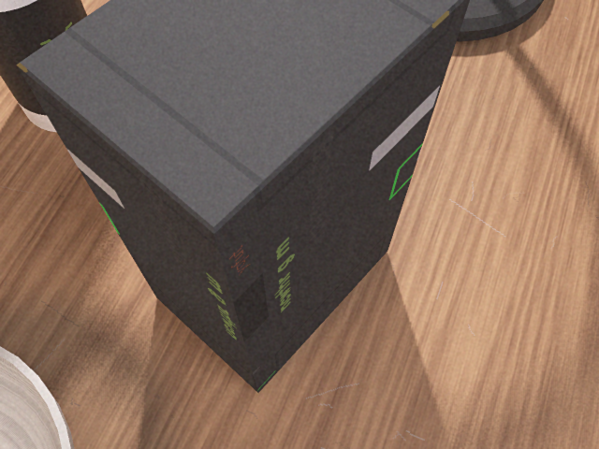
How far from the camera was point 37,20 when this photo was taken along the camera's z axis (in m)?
0.26

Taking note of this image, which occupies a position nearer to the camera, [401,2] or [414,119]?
[401,2]

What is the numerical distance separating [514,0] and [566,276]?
16.8cm

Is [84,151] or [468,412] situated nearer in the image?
[84,151]

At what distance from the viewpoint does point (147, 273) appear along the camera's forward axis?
246 mm

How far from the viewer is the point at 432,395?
10.50 inches

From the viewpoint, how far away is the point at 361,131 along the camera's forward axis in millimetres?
155

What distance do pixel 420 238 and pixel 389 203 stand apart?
7.5 centimetres

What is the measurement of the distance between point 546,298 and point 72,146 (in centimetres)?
22.6

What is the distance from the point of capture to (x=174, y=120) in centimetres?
13.5

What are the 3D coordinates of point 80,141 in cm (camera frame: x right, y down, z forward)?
(-5.6, -2.1, 15.3)

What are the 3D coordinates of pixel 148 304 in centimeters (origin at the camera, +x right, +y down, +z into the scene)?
(-7.2, 3.8, 28.5)

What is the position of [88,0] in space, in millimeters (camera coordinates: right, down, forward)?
(-132, -140, 376)

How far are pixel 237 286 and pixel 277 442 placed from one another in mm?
129

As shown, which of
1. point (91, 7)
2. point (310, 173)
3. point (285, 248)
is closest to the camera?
point (310, 173)

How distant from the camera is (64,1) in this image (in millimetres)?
271

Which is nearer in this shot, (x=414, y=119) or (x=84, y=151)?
(x=84, y=151)

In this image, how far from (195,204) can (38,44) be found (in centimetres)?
19.4

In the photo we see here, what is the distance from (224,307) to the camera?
0.17 m

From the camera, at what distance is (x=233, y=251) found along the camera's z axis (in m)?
0.14

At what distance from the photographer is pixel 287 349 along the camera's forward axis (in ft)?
0.84

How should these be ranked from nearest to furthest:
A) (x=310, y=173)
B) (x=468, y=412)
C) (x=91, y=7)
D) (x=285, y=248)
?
(x=310, y=173), (x=285, y=248), (x=468, y=412), (x=91, y=7)

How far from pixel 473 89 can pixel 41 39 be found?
229mm
